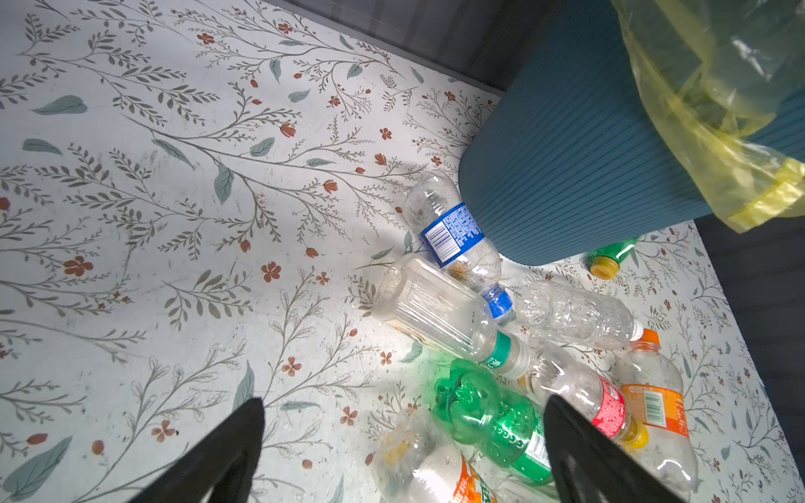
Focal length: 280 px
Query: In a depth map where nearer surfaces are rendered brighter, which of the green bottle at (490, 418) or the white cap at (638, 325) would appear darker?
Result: The white cap.
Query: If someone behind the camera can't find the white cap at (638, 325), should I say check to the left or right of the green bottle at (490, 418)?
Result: Right.
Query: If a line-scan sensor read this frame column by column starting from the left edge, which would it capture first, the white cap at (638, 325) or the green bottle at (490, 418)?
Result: The green bottle.
